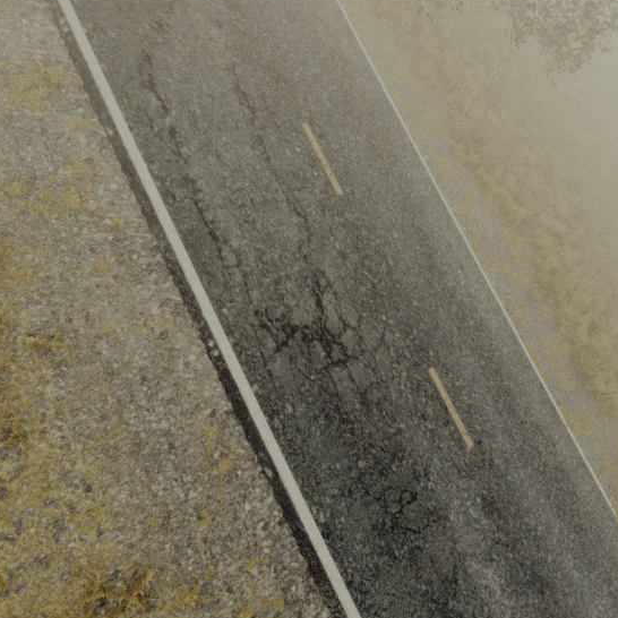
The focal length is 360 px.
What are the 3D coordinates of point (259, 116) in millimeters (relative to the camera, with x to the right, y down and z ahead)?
(-982, -3883, 7320)

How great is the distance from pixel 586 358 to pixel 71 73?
1448 cm

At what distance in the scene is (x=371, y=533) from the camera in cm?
571

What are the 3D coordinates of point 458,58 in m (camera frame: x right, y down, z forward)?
(5.56, -9.27, 13.22)

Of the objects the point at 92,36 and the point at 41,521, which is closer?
the point at 41,521

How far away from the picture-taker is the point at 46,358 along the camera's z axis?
4.66m

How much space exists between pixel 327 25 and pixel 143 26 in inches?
202

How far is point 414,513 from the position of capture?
614 cm

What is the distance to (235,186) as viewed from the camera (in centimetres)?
655

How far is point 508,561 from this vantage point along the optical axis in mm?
6722

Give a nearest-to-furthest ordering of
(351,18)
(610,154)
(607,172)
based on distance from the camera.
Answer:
(351,18), (607,172), (610,154)

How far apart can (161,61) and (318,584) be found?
9043mm

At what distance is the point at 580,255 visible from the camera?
500 inches

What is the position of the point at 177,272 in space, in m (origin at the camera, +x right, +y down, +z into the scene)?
(-2.04, -0.57, 5.68)

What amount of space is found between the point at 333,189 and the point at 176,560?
6.81 m

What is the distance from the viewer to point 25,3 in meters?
6.00

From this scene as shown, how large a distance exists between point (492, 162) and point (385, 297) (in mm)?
8073

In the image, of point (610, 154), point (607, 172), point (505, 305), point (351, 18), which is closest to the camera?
point (505, 305)

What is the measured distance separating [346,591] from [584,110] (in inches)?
961

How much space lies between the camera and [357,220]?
769 cm

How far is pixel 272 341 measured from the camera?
596cm

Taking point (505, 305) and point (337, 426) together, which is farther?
point (505, 305)

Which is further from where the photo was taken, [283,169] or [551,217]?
[551,217]
